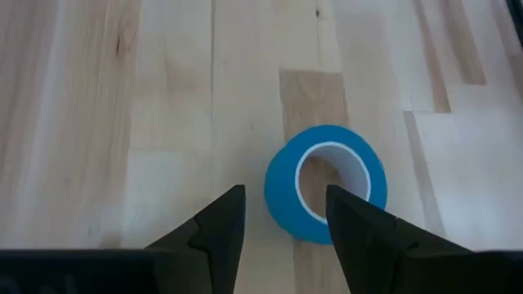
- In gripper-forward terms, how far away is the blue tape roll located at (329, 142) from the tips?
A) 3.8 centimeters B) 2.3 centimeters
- A) 3.8 centimeters
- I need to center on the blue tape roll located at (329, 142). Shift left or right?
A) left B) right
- B) right
